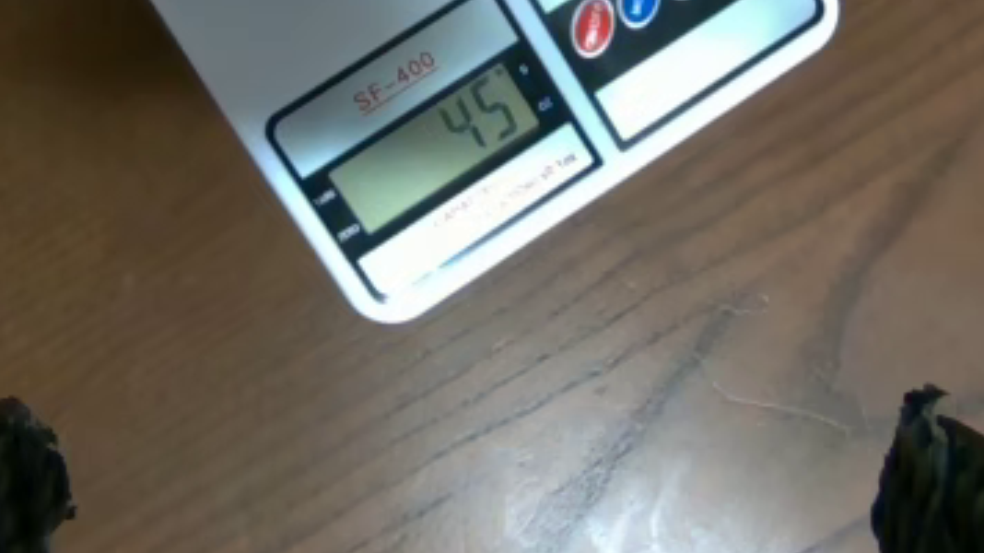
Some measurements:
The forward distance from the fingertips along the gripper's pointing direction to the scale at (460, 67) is 14 centimetres.
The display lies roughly 14 centimetres from the fingertips.
